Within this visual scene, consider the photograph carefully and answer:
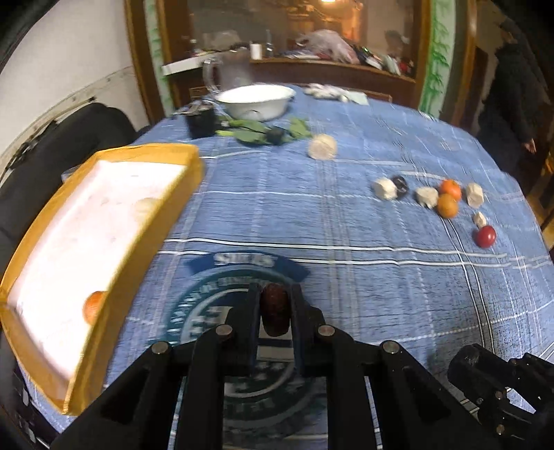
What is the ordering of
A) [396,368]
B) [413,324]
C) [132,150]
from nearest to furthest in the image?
1. [396,368]
2. [413,324]
3. [132,150]

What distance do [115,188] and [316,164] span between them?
29.3 cm

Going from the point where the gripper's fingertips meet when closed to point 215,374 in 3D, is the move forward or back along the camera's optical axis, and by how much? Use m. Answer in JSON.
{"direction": "back", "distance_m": 0.075}

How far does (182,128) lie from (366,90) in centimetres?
77.6

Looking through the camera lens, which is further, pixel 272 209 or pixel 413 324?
pixel 272 209

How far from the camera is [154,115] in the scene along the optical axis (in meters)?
1.063

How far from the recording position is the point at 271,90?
0.385m

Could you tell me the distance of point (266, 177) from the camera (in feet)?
0.825

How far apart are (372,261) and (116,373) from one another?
0.242 m

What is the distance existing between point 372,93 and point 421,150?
24.21 inches

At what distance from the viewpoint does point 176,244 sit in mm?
192

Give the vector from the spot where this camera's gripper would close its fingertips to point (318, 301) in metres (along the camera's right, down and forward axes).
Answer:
(0.033, 0.017, 0.025)

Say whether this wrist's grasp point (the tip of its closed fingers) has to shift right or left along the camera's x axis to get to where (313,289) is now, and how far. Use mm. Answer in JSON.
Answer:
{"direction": "right", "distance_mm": 31}

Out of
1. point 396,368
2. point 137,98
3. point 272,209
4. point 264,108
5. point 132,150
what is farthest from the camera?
point 137,98

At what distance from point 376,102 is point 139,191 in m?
0.599

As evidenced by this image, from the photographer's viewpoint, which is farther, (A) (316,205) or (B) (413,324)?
(A) (316,205)

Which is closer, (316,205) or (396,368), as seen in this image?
(396,368)

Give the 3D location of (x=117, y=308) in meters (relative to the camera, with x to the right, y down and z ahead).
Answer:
(-0.124, 0.058, 0.127)

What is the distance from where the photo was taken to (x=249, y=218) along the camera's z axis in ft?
0.694

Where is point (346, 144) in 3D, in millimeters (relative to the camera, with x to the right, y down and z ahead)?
(112, -140, 301)

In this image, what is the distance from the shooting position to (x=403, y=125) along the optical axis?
378 mm

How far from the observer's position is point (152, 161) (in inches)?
10.35

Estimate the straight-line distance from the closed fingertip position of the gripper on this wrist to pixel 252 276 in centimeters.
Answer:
4.4

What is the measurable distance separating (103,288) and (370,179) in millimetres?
327

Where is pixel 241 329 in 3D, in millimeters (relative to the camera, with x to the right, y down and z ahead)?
(-14, 39, 81)

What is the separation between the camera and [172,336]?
0.446 feet

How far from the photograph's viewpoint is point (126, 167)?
27.1 cm
